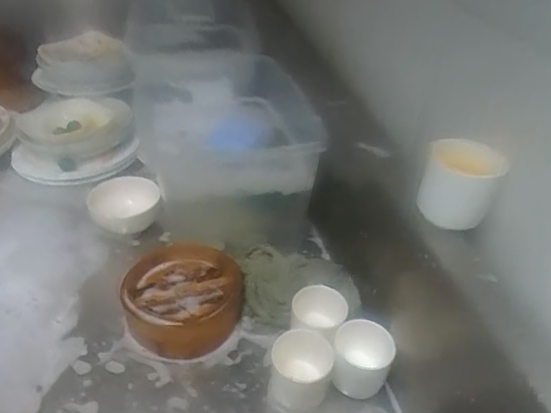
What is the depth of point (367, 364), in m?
0.511
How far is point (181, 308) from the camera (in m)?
0.581
